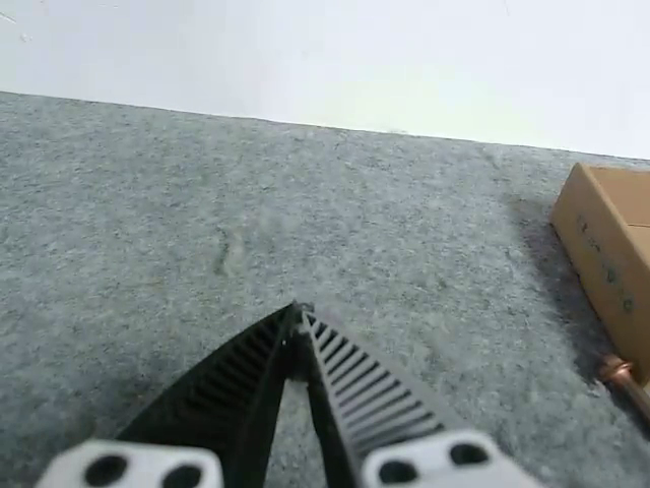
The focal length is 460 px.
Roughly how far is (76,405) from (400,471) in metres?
0.202

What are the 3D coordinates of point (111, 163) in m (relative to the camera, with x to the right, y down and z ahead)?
(-0.180, -0.069, 0.389)

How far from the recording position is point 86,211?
33.6cm

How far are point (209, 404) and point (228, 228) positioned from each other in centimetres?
25.0

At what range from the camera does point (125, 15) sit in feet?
1.372

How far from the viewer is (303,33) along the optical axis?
0.412m

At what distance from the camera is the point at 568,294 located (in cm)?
30.2

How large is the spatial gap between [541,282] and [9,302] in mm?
332

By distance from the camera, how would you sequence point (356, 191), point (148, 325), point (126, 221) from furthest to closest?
point (356, 191) → point (126, 221) → point (148, 325)

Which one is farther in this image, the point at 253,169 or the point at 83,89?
the point at 83,89

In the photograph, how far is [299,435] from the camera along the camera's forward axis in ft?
0.705

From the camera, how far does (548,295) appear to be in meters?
0.300

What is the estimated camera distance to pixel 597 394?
243mm

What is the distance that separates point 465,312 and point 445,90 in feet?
0.792

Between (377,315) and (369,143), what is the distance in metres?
0.219

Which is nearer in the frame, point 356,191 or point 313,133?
point 356,191

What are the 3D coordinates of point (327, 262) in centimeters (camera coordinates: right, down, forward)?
(0.2, 1.2, 31.0)

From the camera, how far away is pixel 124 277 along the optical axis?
28.8cm

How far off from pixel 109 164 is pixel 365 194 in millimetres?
217

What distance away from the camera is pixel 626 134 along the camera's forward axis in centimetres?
44.6

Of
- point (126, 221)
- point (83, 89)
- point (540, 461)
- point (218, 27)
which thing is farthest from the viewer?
point (83, 89)

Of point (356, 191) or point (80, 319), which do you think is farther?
point (356, 191)

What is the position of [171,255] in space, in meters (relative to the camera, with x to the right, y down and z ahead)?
(-0.102, 0.008, 0.306)
